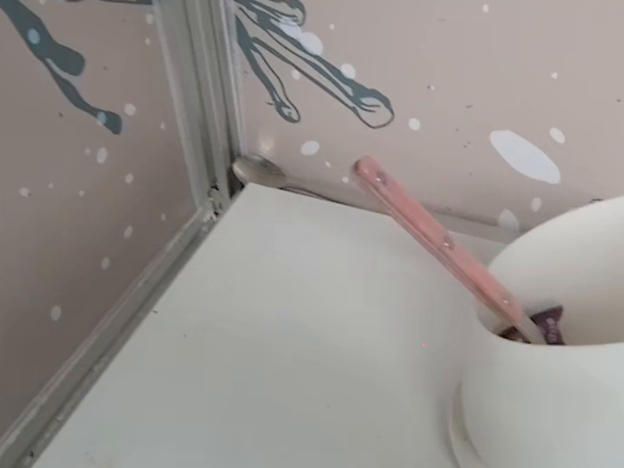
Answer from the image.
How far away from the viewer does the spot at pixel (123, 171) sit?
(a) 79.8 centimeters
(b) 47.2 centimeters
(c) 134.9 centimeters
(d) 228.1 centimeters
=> (b)
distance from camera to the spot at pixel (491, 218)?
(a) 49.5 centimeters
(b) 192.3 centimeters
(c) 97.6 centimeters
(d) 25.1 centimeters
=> (a)
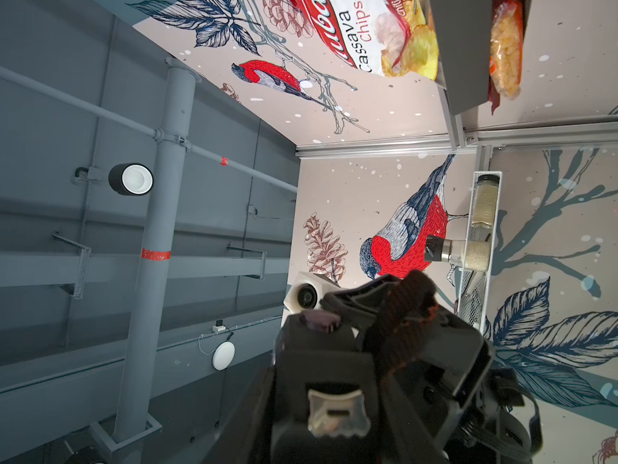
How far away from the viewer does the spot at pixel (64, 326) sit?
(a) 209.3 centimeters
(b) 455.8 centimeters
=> (a)
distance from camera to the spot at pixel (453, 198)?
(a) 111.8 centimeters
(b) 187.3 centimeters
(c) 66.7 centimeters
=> (c)
